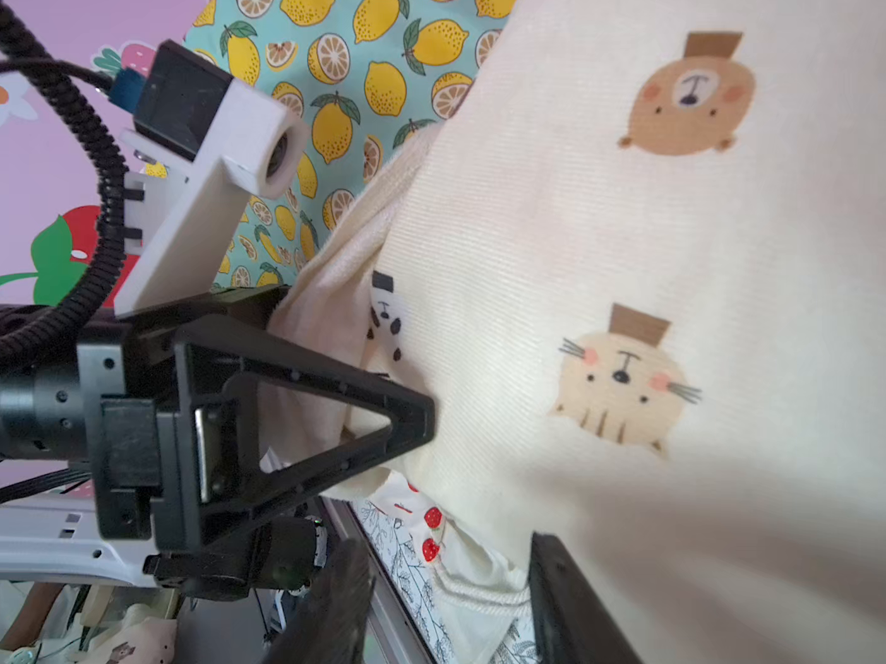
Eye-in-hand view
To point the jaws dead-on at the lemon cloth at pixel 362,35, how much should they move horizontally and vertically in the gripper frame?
1.8in to the left, 4.6in up
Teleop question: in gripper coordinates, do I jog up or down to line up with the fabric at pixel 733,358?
up
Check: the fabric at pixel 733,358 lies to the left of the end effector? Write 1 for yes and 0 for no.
0
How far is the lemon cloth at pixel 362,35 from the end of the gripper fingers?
9.2in
